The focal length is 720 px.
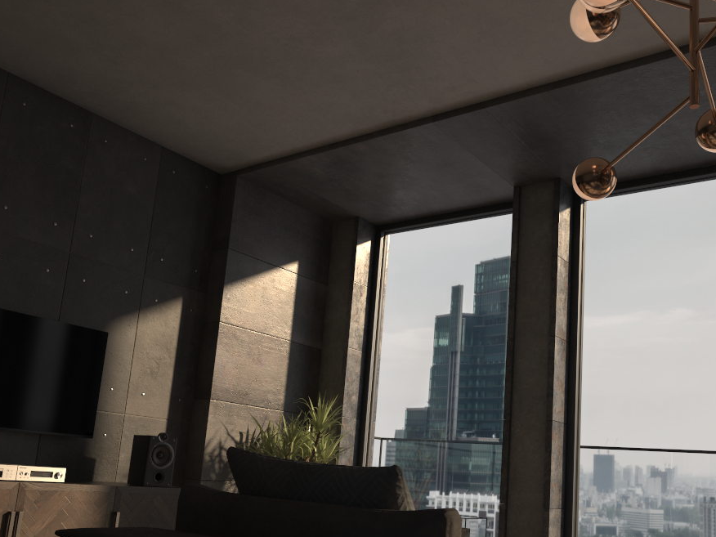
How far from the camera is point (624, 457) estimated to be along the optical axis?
4822mm

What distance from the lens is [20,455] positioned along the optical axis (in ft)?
14.7

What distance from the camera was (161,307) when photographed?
5.43m

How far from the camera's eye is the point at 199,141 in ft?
18.1

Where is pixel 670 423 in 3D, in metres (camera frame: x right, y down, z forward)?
(2.10, 1.04, 4.70)

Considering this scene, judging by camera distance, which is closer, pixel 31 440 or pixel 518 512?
pixel 31 440

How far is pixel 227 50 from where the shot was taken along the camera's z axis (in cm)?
430

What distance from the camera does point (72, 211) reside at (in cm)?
498

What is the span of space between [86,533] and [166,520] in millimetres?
3325

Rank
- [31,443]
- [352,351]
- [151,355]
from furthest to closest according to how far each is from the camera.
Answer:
[352,351] > [151,355] > [31,443]

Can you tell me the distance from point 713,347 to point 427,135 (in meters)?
2.36

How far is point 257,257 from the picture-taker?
600cm

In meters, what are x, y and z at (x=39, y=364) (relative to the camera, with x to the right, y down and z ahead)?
(-2.00, 0.61, 4.56)

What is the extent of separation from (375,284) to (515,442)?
2118 mm

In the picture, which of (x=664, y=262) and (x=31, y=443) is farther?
(x=664, y=262)

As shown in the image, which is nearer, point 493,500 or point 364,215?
point 493,500

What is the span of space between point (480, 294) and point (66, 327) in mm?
3129

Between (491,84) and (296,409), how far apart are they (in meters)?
3.18

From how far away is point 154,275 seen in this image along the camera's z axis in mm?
5419

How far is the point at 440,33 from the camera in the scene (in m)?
3.94

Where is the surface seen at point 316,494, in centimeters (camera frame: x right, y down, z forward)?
(-9, 49, 151)

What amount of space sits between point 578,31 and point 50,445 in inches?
154

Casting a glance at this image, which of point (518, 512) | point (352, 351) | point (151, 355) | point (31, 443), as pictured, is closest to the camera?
point (31, 443)
